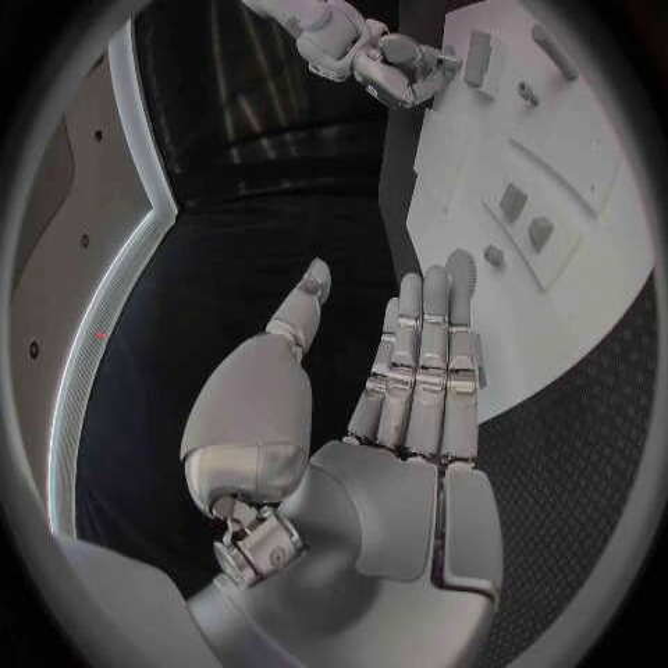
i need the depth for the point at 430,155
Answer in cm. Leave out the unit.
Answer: 24.8
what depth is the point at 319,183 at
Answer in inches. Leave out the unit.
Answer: 48.0
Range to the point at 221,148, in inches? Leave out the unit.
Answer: 38.0
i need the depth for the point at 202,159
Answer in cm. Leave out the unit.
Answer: 98.5
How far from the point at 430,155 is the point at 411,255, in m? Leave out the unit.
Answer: 0.184
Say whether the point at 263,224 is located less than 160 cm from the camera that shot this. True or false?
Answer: True
